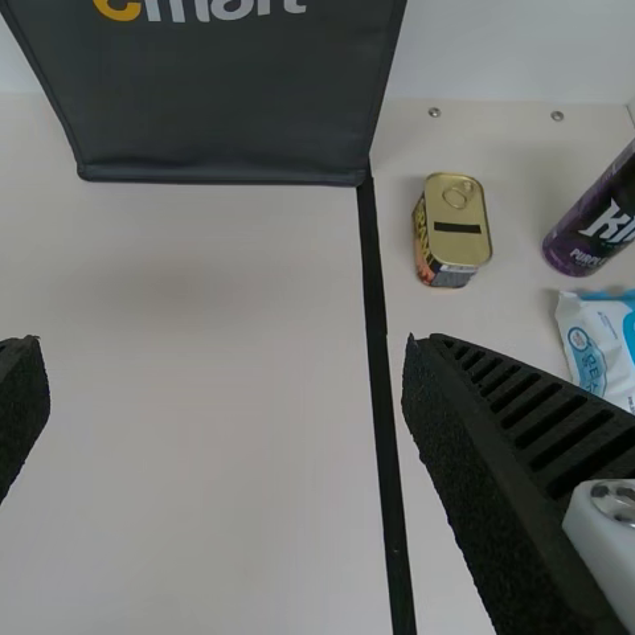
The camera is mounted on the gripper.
1. A person stands in front of the camera, facing it. Which of their hands, right or left, is farther from the wipes pack?
right
2. Is there more horizontal room between the wipes pack and the right edge of the photo than between it and the left edge?
no
